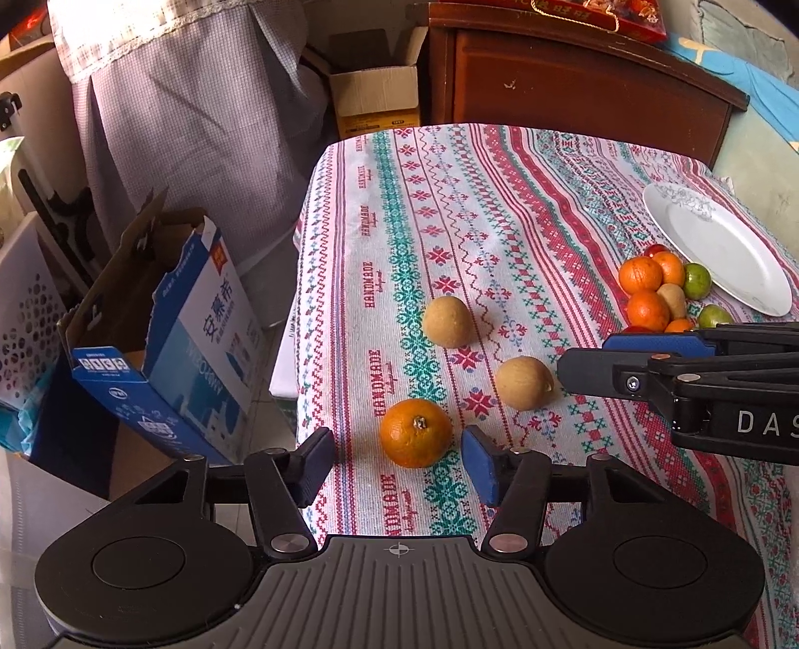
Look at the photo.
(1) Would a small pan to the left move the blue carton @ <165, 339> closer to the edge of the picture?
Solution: No
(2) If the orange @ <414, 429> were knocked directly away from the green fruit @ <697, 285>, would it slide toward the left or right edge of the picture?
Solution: Left
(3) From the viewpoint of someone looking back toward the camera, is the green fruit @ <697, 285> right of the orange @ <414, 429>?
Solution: No
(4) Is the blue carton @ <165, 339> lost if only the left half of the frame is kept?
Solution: No
